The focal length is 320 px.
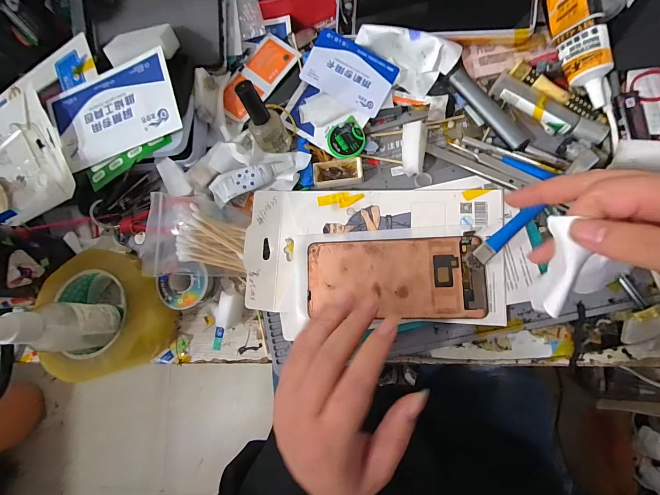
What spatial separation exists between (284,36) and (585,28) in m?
0.283

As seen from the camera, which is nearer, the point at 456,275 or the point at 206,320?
the point at 456,275

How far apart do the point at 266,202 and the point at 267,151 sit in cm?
5.3

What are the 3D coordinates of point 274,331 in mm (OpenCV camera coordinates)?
(-54, 82, 313)

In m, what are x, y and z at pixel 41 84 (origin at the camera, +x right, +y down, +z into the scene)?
(-0.303, -0.171, 0.338)

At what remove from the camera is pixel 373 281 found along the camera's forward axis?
11.56 inches

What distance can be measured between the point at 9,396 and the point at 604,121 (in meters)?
1.522

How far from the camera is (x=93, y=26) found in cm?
35.3

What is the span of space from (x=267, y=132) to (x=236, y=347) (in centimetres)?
21.4

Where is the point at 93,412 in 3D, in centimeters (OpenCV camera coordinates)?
(-81.2, 56.8, 110.8)

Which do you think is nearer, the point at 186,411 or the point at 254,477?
the point at 254,477

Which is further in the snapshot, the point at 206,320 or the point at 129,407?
the point at 129,407

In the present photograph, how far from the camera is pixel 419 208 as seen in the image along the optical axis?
301mm

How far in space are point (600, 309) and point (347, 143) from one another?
266 mm

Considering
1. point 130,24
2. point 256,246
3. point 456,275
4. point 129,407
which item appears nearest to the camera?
point 456,275

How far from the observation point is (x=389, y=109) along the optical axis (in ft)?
1.064

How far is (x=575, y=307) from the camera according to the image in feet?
0.889

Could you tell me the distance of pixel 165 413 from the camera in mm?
1132

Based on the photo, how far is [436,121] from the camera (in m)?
0.320

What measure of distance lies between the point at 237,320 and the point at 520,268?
0.263m

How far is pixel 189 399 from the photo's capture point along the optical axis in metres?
1.158

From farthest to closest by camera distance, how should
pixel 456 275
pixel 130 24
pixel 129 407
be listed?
pixel 129 407, pixel 130 24, pixel 456 275

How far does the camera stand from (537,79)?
0.292 meters
